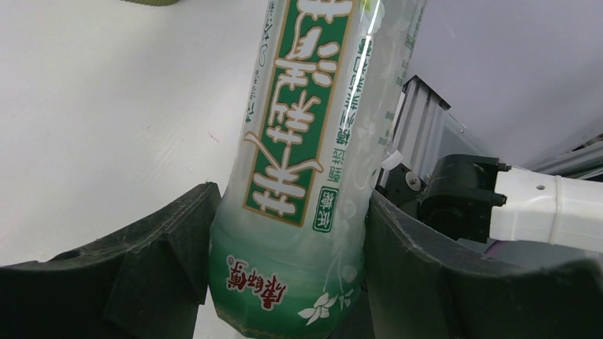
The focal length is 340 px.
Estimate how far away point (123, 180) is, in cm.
31.5
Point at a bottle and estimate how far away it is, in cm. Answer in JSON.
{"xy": [347, 4], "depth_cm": 9.8}
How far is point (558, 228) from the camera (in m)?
0.31
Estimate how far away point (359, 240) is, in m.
0.12
